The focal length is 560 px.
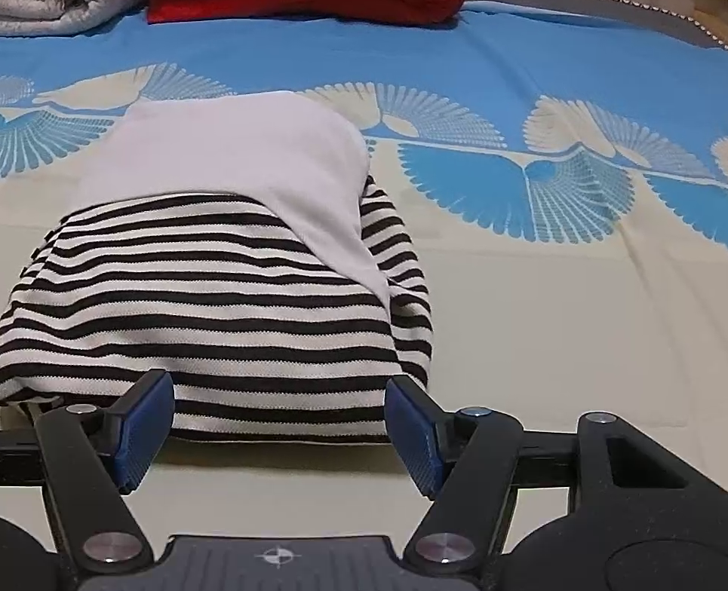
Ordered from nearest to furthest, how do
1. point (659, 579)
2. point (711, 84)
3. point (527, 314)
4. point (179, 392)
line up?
point (659, 579) → point (179, 392) → point (527, 314) → point (711, 84)

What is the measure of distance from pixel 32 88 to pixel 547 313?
702 millimetres

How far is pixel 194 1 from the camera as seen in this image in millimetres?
865

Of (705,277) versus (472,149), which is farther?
(472,149)

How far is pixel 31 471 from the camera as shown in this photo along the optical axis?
7.5cm

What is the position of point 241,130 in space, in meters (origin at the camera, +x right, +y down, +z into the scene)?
(-0.086, -0.117, 0.385)

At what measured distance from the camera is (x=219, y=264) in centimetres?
30.6

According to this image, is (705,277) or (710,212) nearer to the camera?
(705,277)

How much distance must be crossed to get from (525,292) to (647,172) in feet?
0.993

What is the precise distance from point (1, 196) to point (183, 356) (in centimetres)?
34.0

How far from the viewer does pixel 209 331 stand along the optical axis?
28.1 centimetres

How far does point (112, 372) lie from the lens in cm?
26.5

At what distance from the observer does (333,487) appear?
289 millimetres

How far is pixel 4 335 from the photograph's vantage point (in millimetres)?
267

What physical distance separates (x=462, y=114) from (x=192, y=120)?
37.5 centimetres

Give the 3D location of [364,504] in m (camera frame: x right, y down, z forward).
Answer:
(0.003, 0.109, 0.282)

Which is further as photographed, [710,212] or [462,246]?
[710,212]

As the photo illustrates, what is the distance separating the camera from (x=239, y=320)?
0.939 feet

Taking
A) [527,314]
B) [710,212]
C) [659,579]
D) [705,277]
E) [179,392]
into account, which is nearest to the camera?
[659,579]

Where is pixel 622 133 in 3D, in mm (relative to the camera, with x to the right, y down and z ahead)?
(342, -200, 662)

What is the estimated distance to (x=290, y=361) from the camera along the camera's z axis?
28.2 cm

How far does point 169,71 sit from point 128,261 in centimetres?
50.0

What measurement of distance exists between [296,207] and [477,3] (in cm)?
92.8
